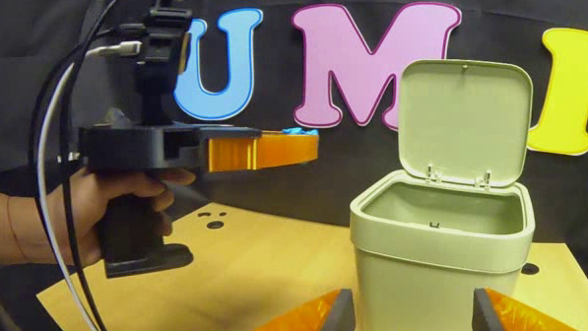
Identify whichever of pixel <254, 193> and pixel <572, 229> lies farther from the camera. pixel <254, 193>
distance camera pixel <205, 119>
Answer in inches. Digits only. 31.8
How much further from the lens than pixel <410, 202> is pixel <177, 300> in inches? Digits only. 3.1
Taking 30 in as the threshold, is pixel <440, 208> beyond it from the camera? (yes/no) no
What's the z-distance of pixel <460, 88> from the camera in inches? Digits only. 14.8
